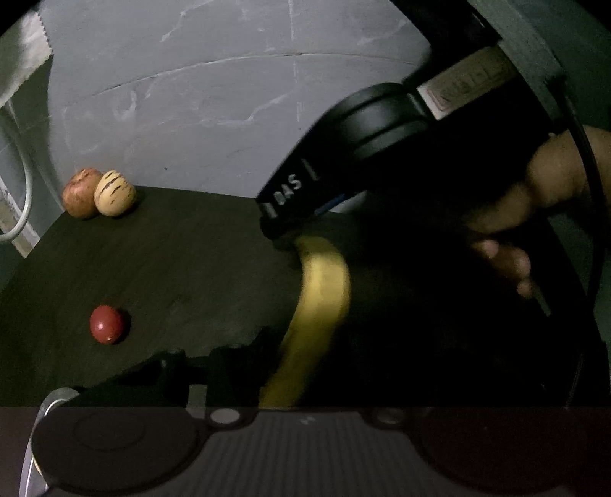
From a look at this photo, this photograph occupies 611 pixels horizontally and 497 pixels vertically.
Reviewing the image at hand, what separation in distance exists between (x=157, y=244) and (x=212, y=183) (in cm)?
8.9

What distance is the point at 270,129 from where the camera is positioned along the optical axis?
218mm

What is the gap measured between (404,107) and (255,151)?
0.195 m

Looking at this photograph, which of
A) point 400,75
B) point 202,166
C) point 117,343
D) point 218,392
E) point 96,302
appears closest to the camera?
point 218,392

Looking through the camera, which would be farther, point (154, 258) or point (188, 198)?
point (188, 198)

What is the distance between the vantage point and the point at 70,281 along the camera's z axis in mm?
220

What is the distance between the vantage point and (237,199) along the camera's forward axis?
0.281 m

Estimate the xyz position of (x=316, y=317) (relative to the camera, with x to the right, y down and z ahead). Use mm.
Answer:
(5, 30, 155)

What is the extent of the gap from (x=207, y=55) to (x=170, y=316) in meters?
0.212

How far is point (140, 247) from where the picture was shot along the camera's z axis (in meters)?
0.245

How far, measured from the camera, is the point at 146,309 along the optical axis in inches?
7.87

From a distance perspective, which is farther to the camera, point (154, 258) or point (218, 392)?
point (154, 258)

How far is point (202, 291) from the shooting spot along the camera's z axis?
0.689 feet

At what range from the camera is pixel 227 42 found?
0.162m

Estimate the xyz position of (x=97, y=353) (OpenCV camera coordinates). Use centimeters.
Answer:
(-17.0, 7.2, 17.3)

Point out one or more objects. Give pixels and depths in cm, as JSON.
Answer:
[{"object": "black table", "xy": [191, 263], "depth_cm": 22.8}, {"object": "yellow banana", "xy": [320, 302], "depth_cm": 16.1}]

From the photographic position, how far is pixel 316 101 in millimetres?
188

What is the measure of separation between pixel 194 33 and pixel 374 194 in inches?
8.31
